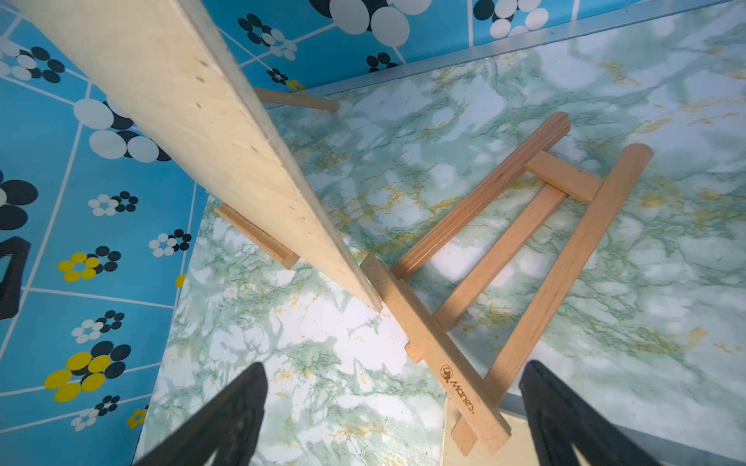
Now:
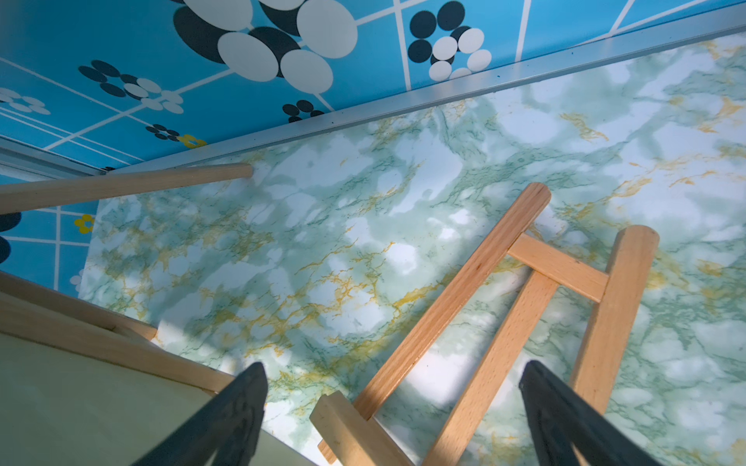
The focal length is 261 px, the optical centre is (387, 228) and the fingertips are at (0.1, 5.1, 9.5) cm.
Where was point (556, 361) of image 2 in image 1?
[553, 257]
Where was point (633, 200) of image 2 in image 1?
[650, 136]
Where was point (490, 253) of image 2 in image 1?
[510, 166]
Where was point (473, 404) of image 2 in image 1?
[477, 277]
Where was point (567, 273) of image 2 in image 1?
[568, 179]
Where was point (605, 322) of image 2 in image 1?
[591, 215]
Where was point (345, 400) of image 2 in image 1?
[385, 266]
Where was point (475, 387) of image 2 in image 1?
[482, 265]
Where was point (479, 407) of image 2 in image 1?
[481, 280]
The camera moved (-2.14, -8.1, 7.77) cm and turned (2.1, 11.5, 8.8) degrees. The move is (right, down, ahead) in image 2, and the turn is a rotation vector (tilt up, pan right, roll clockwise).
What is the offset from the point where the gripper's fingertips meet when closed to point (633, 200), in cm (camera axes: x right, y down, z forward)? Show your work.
Match in image 1: (650, 136)
Lens distortion: small
With the camera's turn undone = (650, 136) rotated by (-2.1, -11.5, -8.8) degrees = (546, 130)
Parallax in x = 546 - 633 = -87 px
Pixels from centre = 546 - 387 = 159 px
Depth = (focal length * move right - pixels from centre * move ahead) / parallax = (261 * (-2.14) - 159 * 7.77) / (-87) = (-558.54 - 1235.43) / (-87) = -1793.97 / (-87) = 20.6 cm
Right of the camera = (x - centre x) * depth / focal length = (633 - 387) * 20.6 / 261 = 19.4 cm
Down from the camera = (y - centre y) * depth / focal length = (200 - 228) * 20.6 / 261 = -2.2 cm
Offset = (right, down, depth) - fingertips = (19.4, -2.2, 20.6) - (0.1, 5.1, 9.5) = (19.3, -7.3, 11.1) cm
Between the fingers? no
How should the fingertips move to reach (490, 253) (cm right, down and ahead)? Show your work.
Match in image 1: (510, 166)
Lens distortion: small, but non-square pixels can throw off triangulation
Depth ~ 20.9 cm
Right of the camera = (x - centre x) * depth / focal length = (490 - 387) * 20.9 / 261 = 8.2 cm
Down from the camera = (y - centre y) * depth / focal length = (253 - 228) * 20.9 / 261 = 2.0 cm
Offset = (right, down, depth) - fingertips = (8.2, 2.0, 20.9) - (0.1, 5.1, 9.5) = (8.1, -3.1, 11.4) cm
Between the fingers? no
